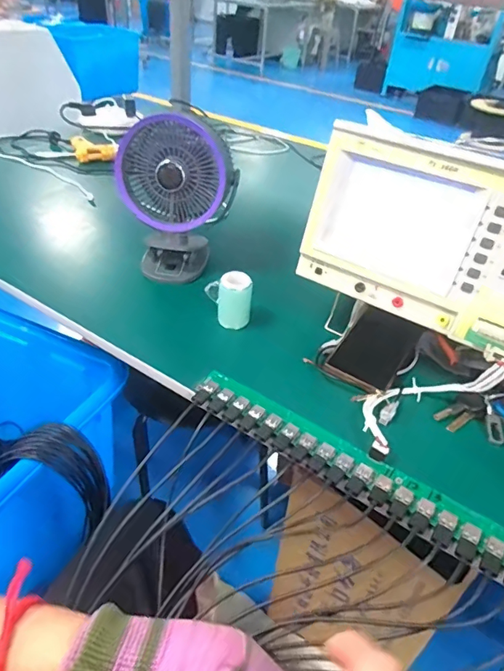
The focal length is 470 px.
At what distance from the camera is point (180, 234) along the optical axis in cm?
68.1

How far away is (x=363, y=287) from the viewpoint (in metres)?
0.517

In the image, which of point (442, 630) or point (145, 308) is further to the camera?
point (145, 308)

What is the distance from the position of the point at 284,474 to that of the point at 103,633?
24.1 centimetres

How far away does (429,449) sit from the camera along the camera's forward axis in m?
0.475

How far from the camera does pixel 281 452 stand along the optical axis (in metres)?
0.448

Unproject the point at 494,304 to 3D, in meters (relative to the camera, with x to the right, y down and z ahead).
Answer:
(0.233, -0.030, 0.450)

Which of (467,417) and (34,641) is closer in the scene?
(34,641)

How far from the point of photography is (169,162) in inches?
24.33

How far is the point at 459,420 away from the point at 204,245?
427mm

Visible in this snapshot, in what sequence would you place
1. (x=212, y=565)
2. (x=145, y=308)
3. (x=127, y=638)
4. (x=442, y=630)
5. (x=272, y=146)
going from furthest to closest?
(x=145, y=308), (x=272, y=146), (x=212, y=565), (x=442, y=630), (x=127, y=638)

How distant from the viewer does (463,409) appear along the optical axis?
20.20 inches

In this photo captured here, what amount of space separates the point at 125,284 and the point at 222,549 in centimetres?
110.0

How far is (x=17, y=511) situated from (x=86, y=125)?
983mm

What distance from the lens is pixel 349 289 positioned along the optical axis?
0.524 meters

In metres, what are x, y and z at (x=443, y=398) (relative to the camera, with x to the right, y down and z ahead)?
(0.214, 0.070, 0.521)

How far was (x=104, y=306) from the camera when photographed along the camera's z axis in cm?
141.9

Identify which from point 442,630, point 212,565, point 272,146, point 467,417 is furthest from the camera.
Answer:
point 272,146

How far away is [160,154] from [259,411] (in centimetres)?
37.7

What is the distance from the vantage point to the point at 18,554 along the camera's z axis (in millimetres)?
621

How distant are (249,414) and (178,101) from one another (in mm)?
1158

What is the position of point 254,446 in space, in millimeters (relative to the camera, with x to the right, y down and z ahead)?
(2, 108, 455)
